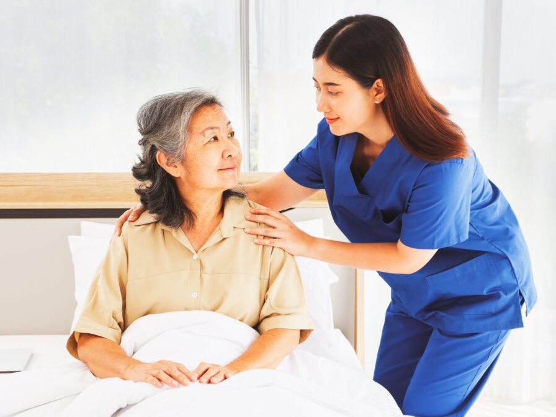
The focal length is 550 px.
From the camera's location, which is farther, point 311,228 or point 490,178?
point 490,178

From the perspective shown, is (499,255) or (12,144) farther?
(12,144)

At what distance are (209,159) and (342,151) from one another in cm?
39

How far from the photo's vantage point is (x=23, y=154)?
2433mm

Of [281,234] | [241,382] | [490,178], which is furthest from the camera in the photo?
[490,178]

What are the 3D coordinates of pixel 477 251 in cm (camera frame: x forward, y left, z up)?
(159, -58, -12)

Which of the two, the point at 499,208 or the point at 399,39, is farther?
the point at 499,208

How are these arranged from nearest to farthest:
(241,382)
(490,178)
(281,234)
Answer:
(241,382), (281,234), (490,178)

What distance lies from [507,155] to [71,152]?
2003 millimetres

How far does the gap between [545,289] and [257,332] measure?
1771 millimetres

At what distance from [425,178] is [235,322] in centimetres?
62

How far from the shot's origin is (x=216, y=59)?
8.09ft

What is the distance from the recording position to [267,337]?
147 cm

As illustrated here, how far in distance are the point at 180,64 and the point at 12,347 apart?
52.8 inches

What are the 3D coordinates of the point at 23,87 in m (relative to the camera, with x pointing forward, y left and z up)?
(2.40, 1.10, 0.53)

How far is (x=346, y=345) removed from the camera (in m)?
2.06

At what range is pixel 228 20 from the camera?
2453 mm

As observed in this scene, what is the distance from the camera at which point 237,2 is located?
244cm

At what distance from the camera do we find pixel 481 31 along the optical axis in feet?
8.27

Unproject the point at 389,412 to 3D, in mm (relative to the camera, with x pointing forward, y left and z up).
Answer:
(1360, -275, -505)

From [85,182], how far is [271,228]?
1111 millimetres

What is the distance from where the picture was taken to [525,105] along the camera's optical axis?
8.41 ft

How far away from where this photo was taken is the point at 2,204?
2259 mm
